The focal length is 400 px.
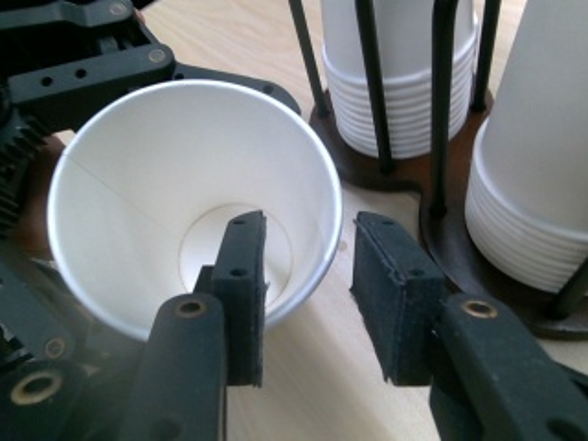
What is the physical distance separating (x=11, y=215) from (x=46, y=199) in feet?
0.055

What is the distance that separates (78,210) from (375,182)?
0.158m

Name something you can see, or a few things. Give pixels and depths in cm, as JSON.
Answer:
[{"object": "cup", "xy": [192, 195], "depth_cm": 14.6}, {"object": "holder", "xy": [476, 267], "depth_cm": 18.0}]

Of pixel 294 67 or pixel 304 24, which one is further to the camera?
pixel 294 67

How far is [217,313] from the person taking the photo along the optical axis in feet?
0.210

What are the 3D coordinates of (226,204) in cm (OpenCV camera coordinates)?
(-2.7, -0.6, 15.7)

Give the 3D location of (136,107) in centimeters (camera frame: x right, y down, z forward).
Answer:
(-4.5, -3.2, 11.2)

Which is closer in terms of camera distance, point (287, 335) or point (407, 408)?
point (407, 408)

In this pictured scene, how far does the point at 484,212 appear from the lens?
0.163m

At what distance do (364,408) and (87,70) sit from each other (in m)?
0.163

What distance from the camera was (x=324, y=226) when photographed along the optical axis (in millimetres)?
91

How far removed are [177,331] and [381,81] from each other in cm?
14.7

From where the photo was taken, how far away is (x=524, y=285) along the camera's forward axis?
0.171m

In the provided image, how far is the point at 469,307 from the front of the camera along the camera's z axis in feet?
0.232

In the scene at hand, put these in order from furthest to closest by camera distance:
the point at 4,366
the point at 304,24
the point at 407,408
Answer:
the point at 304,24 → the point at 407,408 → the point at 4,366

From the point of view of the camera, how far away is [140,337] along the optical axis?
0.087 meters

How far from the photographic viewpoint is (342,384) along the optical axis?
0.580 ft

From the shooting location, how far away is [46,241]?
124 millimetres
